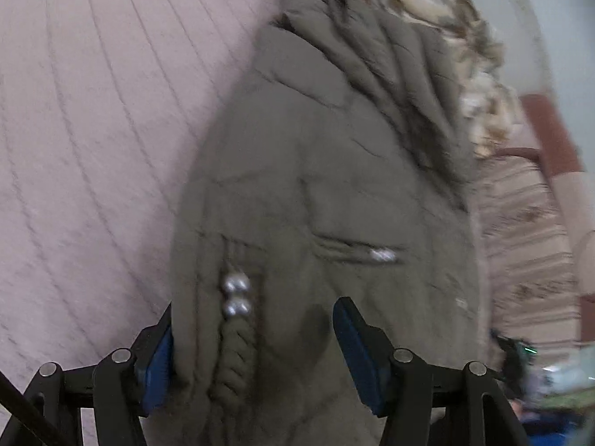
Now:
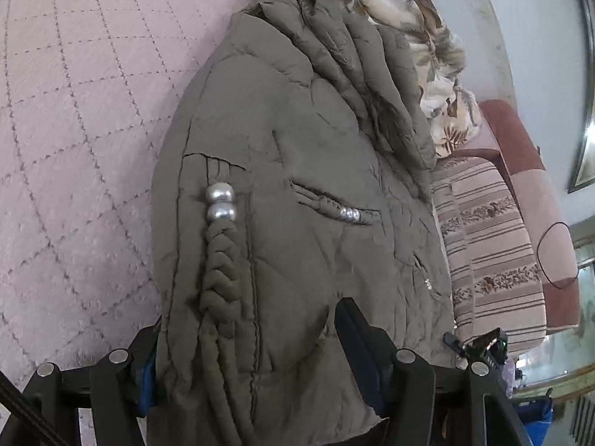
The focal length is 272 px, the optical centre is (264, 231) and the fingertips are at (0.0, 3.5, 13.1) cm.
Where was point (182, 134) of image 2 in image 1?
[198, 201]
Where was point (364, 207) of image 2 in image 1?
[397, 244]
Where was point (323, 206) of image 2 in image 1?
[352, 255]
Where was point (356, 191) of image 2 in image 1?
[390, 225]
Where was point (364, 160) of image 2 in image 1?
[402, 182]
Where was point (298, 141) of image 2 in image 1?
[329, 184]
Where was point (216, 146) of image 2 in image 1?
[234, 223]
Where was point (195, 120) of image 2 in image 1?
[212, 183]
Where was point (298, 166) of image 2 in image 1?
[327, 217]
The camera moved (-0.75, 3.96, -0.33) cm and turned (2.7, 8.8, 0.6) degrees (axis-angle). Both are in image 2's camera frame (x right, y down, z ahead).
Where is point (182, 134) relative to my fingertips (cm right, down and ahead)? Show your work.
In image 1: (198, 201)
Lens distortion: too large to triangulate
Estimated depth ≈ 11.3 cm
Right of the camera ≈ -3.7 cm
Down from the camera ≈ -4.4 cm
From the fingertips = (right, down, depth) - fingertips = (-3.7, -4.4, 11.3) - (0.0, 3.5, 13.1) = (-3.7, -7.9, -1.8) cm
Would closing now pinch that exact spot? no
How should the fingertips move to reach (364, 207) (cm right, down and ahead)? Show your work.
In image 1: (397, 244)
Lens distortion: significant, but it mostly cancels in the depth
Corrected for the turn = (397, 244) rotated by (-2.7, -8.8, -0.6) degrees = (349, 255)
Disparity in y = 255 - 207 = 48 px
Pixels from centre = 255 - 231 = 24 px
Depth = (focal length · move down - pixels from centre · move ahead) / disparity = (272 · 3.96 - 24 · (-0.33)) / 48 = (1077.12 - (-7.92)) / 48 = 1085.04 / 48 = 22.6 cm
Right of the camera ≈ 8.8 cm
Down from the camera ≈ -2.1 cm
From the fingertips = (right, down, depth) - fingertips = (8.8, -2.1, 22.6) - (0.0, 3.5, 13.1) = (8.8, -5.6, 9.5) cm
Would closing now pinch that exact spot? no
